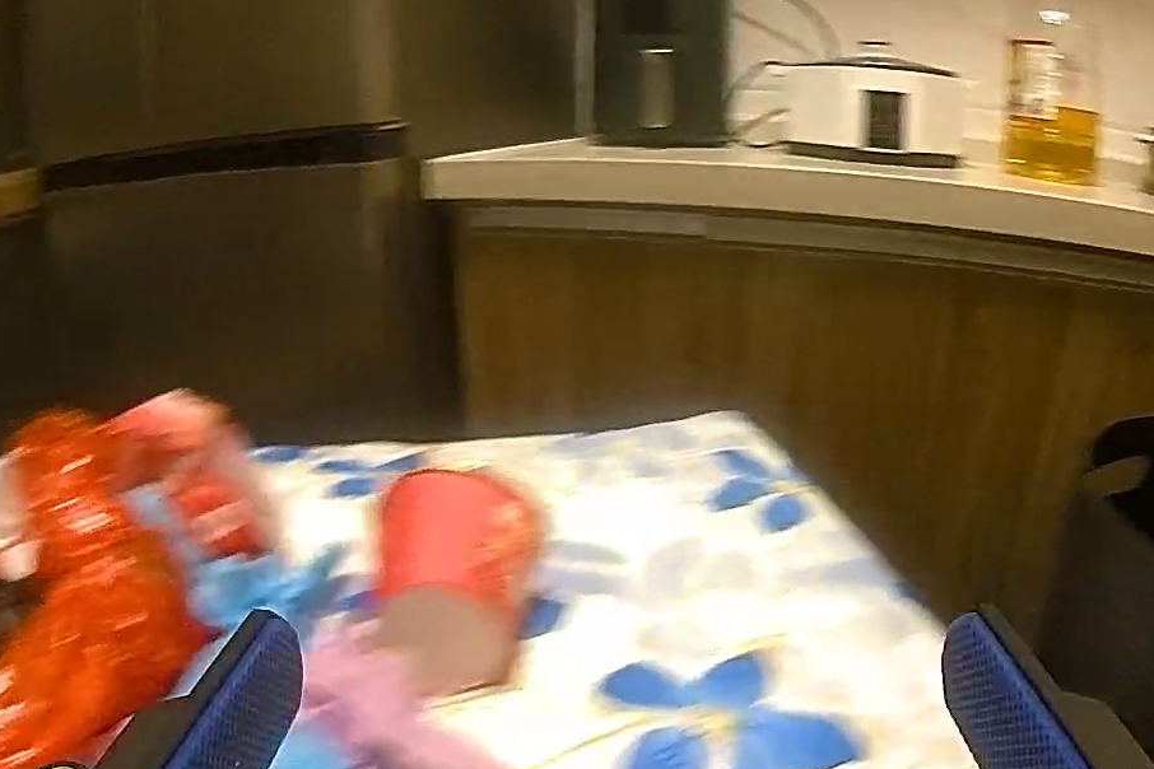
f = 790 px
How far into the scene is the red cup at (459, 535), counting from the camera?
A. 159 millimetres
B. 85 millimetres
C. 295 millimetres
C.
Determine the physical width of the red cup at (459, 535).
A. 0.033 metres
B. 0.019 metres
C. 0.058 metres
C.
